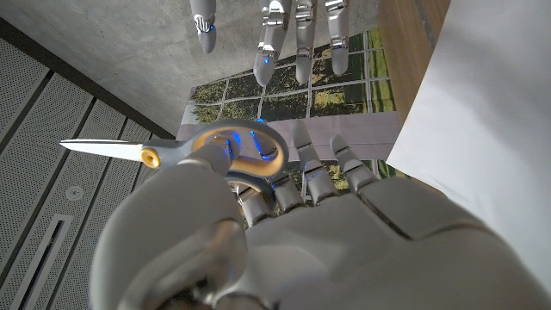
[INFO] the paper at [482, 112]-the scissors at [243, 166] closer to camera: the scissors
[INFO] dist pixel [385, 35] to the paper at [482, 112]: 59.5 cm
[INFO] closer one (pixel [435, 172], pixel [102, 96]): pixel [435, 172]
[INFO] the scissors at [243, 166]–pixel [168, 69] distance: 113.4 cm
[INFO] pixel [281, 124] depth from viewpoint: 71.5 cm
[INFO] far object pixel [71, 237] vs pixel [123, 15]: pixel [71, 237]
